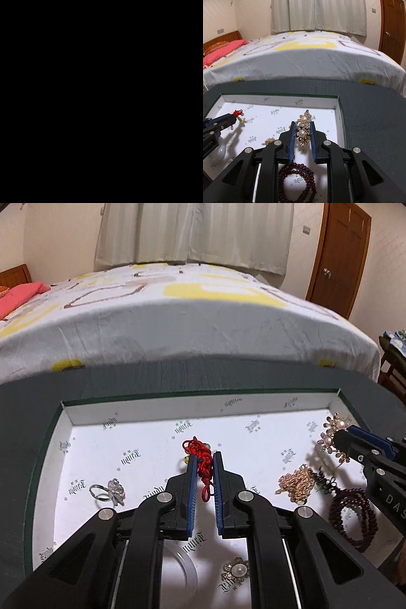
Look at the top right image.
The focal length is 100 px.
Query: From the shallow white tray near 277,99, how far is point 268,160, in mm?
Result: 151 millimeters
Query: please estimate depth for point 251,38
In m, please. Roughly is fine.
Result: 1.45 meters
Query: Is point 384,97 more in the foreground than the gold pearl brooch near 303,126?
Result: nope
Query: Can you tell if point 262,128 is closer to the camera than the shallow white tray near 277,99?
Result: yep
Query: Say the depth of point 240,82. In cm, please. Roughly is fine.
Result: 36 centimeters
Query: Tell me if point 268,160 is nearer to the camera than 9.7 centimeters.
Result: yep
